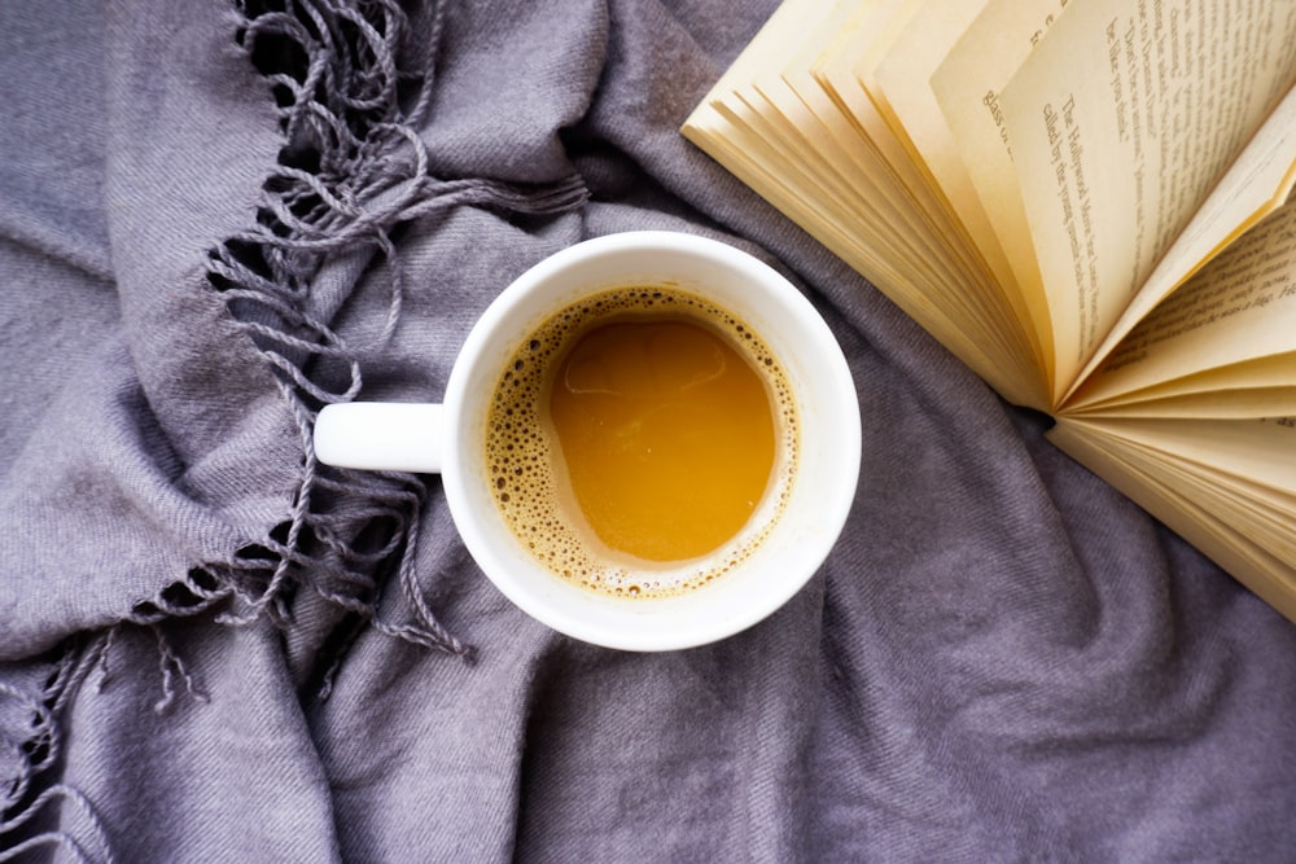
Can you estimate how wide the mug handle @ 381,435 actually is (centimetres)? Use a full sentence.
The mug handle @ 381,435 is roughly 1.5 cm across.
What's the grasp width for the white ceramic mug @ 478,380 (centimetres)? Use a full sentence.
Side to side, the width of the white ceramic mug @ 478,380 is about 9.0 cm.
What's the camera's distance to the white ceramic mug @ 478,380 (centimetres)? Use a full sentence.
The distance from the camera to the white ceramic mug @ 478,380 comes out to 25.7 cm.
